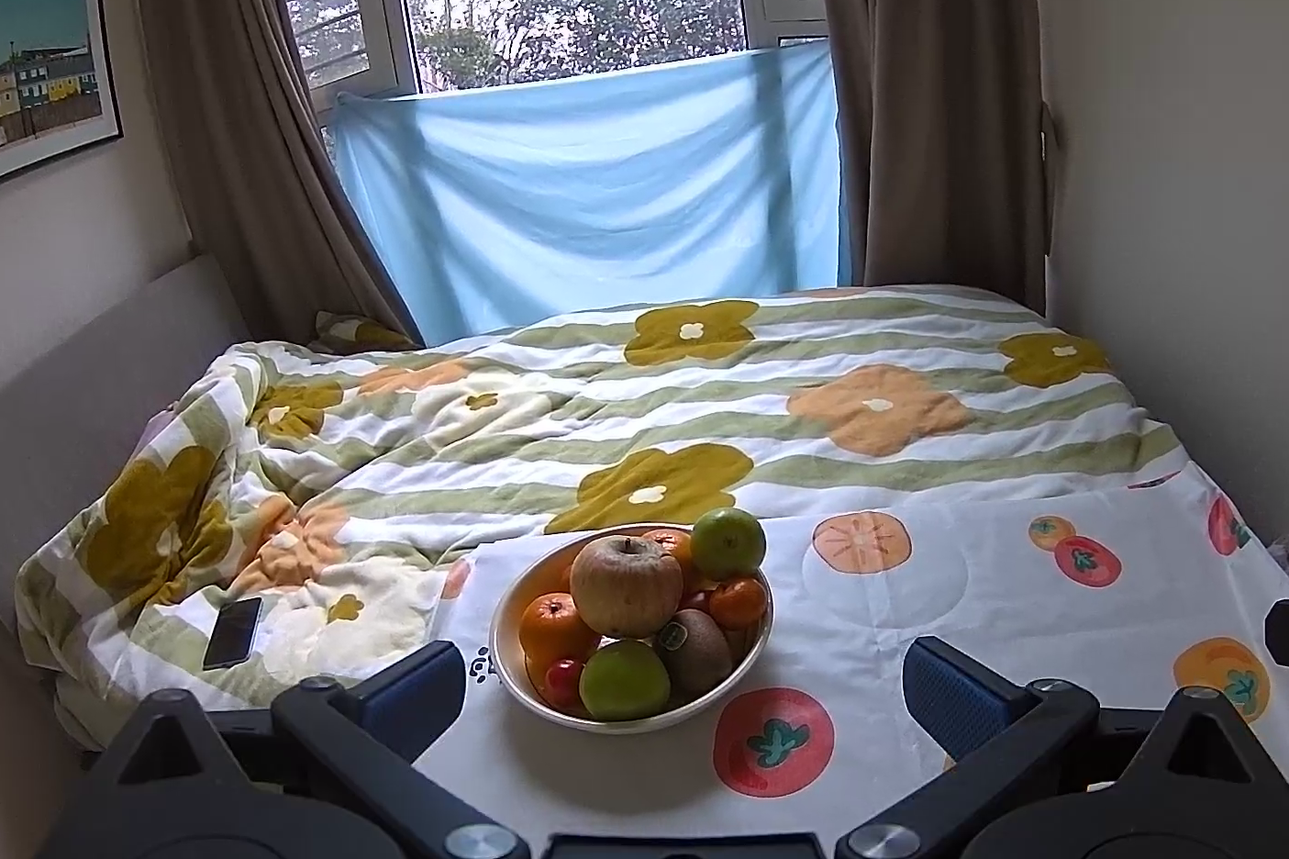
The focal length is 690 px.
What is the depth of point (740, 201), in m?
1.629
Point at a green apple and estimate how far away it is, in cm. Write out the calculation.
Pixel: (727, 540)
Edges: (690, 549), (764, 536)
Apparent size = √((764 − 690)² + (549 − 536)²) = 75 px
Actual size ≈ 5.0 cm
Distance = focal length × actual size / apparent size = 690 × 5.0 / 75 = 46.0 cm
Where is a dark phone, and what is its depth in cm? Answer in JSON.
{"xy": [233, 630], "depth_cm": 79.3}
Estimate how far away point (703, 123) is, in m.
1.515
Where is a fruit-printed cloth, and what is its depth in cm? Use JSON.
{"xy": [1130, 593], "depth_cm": 45.1}
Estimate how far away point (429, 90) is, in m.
1.447
